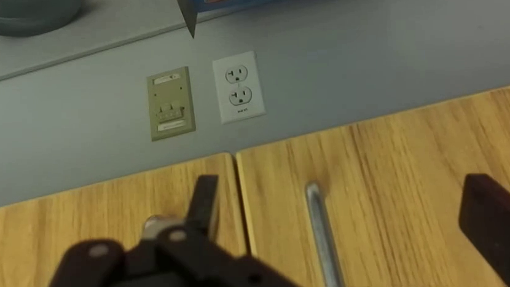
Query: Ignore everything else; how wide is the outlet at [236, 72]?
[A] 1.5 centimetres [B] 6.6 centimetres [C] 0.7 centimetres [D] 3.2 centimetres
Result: B
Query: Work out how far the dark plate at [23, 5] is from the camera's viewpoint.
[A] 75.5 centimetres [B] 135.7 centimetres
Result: A
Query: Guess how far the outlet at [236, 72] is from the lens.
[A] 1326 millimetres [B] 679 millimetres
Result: B
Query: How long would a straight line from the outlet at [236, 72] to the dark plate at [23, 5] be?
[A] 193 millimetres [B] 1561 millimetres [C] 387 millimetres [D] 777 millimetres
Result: C
